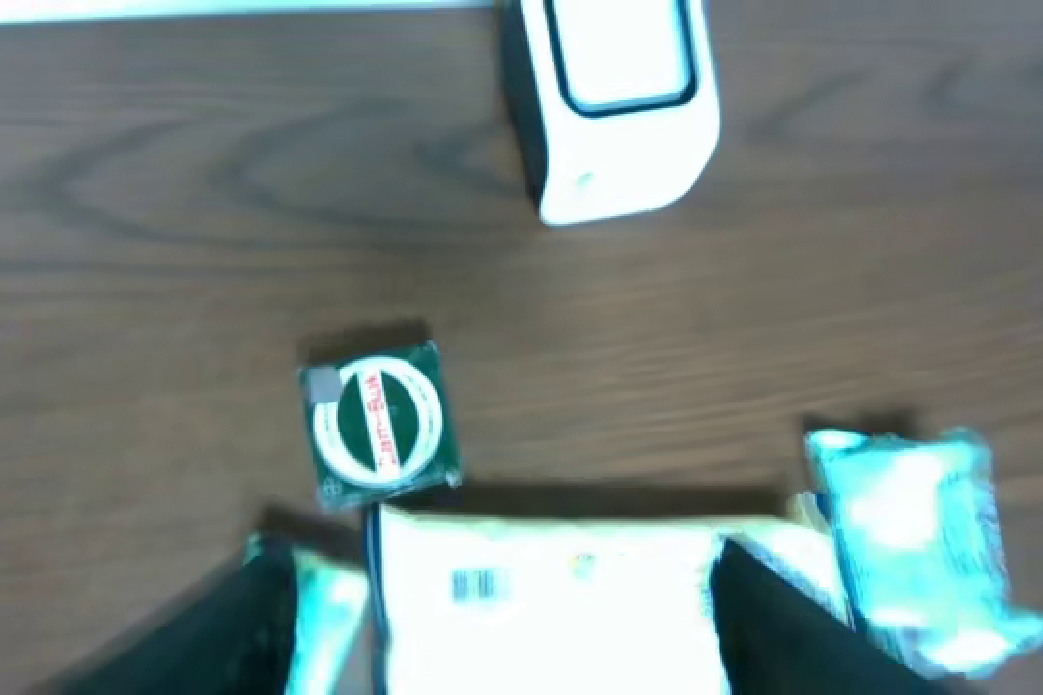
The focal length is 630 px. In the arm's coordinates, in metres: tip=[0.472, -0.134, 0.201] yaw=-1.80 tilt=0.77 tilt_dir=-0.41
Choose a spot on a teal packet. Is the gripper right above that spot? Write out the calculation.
Teal packet: pixel (908, 489)
Where the gripper would land: (426, 550)
Error right in the image ~ 0.228 m
Error up in the image ~ 0.029 m
Image right, in the arm's axes = (cos(yaw), sin(yaw)) = (cos(-1.80), sin(-1.80)) = (-0.227, -0.974)
Image up, in the arm's axes = (-sin(yaw), cos(yaw)) = (0.974, -0.227)
Move = error right * image right + error up * image up = 0.228 * (-0.227, -0.974) + 0.029 * (0.974, -0.227) = (-0.024, -0.229) m
Target = tip + move = (0.472, -0.134) + (-0.024, -0.229) = (0.448, -0.363) m
Length of the move = sqrt((-0.024)**2 + (-0.229)**2) = 0.230 m
Lined up (within 0.02 m)? 0.230 >= 0.02, so no
